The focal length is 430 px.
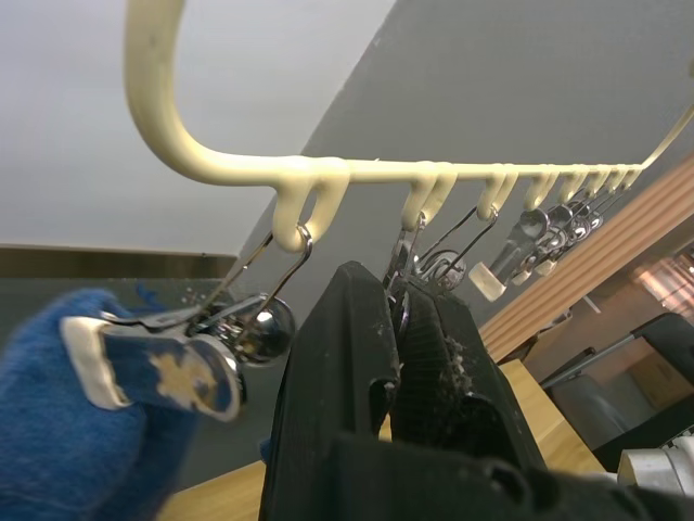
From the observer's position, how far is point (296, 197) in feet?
0.282

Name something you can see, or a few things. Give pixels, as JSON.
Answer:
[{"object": "clip", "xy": [408, 255]}]

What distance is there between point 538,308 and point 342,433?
1.793 ft

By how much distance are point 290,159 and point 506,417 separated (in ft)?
0.195

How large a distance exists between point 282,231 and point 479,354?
0.048 meters

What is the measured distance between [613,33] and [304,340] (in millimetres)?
671

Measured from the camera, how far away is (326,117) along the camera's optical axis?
1019 millimetres

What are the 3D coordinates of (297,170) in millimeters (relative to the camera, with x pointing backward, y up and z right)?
(-84, 17, -10)

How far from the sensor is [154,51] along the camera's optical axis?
0.067 m

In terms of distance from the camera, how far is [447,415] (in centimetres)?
6.5

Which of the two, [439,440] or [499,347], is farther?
[499,347]

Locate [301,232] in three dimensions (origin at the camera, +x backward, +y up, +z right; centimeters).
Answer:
(-10.0, 0.6, -1.1)

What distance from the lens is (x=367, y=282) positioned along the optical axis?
0.082 m

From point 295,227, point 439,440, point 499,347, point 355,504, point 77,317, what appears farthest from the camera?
point 499,347

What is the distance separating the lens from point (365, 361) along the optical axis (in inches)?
2.53

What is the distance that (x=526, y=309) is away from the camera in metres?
0.550

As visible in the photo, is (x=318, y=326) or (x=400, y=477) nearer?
(x=400, y=477)

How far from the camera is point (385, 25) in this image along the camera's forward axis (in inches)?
34.58
